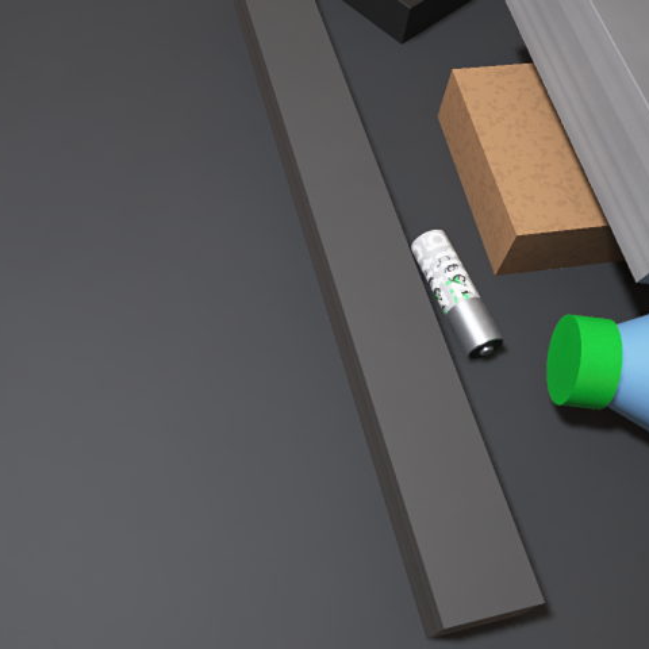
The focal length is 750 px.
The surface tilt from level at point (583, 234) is 89°.
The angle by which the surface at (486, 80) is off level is 0°.
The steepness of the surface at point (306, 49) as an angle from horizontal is 0°.
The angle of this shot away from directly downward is 30°.
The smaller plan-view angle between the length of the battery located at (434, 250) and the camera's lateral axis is 69°.
